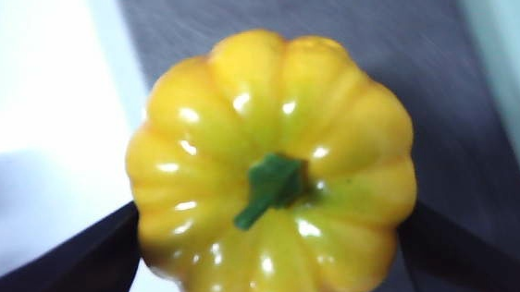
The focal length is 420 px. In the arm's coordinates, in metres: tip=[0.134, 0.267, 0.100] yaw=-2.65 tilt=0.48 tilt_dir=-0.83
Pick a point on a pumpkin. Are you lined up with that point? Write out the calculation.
Pumpkin: at (274, 176)
Going straight down, the gripper lands at: (274, 209)
Error right in the picture ≈ 0.003 m
Error up in the picture ≈ 0.012 m
Picture right, in the arm's axes = (cos(yaw), sin(yaw)) = (cos(-2.65), sin(-2.65)) = (-0.882, -0.472)
Picture up, in the arm's axes = (-sin(yaw), cos(yaw)) = (0.472, -0.882)
Move = error right × picture right + error up × picture up = 0.003 × (-0.882, -0.472) + 0.012 × (0.472, -0.882) = (0.003, -0.012) m
New position = tip + move = (0.134, 0.267) + (0.003, -0.012) = (0.137, 0.255) m
Length of the move = √(0.003² + (-0.012)²) = 0.012 m
Lined up (within 0.02 m)? 0.012 < 0.02, so yes
